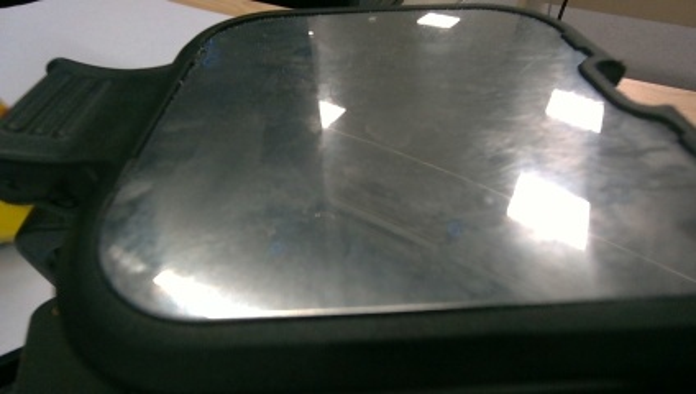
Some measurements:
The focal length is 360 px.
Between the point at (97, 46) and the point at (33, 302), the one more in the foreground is the point at (33, 302).
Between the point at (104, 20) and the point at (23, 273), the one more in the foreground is the point at (23, 273).
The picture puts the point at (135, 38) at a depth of 33 centimeters.
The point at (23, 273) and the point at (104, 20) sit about 32 centimeters from each other.
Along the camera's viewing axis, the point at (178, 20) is 36 centimeters out.
